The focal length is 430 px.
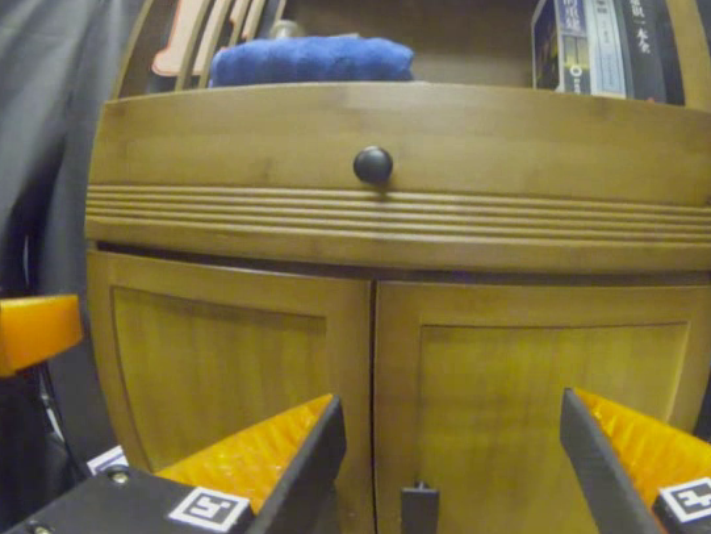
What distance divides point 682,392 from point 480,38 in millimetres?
663

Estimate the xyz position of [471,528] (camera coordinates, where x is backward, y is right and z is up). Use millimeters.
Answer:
(-282, 80, -253)

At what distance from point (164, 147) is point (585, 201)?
0.30 meters

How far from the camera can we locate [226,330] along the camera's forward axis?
0.29 metres

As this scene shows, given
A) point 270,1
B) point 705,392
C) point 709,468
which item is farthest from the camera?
point 270,1

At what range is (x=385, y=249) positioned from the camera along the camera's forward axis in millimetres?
256

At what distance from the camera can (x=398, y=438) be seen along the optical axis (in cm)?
28.0

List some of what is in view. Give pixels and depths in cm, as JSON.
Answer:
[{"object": "folded blue towel", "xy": [313, 61], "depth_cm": 28.1}, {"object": "small dark upright handle", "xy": [419, 525], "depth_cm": 26.4}, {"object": "round black knob", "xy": [372, 166], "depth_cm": 24.1}]

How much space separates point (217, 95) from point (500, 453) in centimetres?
35.7

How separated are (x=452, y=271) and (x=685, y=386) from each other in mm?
211

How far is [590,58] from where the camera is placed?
0.34 meters

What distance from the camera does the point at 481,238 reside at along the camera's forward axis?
0.808 ft

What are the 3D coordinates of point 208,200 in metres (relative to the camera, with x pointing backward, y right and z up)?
(-0.275, -0.103, 0.049)

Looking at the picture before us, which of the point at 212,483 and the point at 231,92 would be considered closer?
the point at 212,483

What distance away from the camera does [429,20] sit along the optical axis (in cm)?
60.6

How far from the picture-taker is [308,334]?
27.8 centimetres

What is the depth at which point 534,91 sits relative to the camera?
23.6 centimetres

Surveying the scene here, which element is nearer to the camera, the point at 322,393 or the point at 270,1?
the point at 322,393
